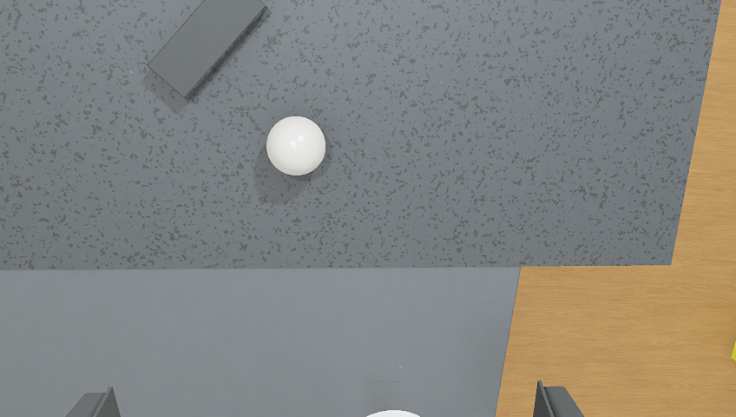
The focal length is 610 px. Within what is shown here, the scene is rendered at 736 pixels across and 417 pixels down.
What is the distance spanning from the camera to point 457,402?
0.509 meters

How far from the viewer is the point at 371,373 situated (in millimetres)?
491

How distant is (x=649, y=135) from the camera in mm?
461

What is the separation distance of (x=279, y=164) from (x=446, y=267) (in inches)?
6.25

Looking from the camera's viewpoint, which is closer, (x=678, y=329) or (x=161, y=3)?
(x=161, y=3)

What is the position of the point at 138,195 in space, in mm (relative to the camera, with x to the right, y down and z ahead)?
(-162, -9, 427)

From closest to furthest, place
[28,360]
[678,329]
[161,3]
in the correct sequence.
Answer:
[161,3] → [28,360] → [678,329]

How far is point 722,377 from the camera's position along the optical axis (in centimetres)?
155.3

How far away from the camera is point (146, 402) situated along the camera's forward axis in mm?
474

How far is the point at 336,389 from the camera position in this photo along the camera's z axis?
0.491 meters

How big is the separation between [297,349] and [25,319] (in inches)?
7.86

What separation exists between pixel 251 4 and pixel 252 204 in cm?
13.7

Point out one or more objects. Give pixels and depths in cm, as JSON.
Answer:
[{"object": "ball", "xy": [296, 145], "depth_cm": 39.1}, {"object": "block", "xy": [203, 42], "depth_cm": 38.9}]

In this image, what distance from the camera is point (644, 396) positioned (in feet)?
5.054

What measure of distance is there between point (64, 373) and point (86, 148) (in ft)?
0.574

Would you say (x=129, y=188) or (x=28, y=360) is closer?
(x=129, y=188)

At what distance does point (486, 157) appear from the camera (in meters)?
0.450

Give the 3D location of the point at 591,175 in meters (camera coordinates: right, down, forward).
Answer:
(0.171, -0.026, 0.464)
